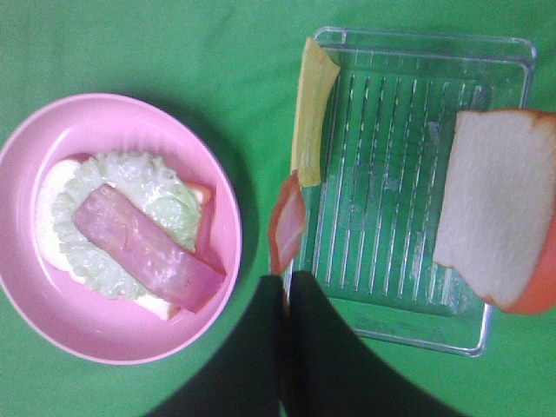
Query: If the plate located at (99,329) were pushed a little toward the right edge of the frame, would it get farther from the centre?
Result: No
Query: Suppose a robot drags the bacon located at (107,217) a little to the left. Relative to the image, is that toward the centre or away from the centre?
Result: Away from the centre
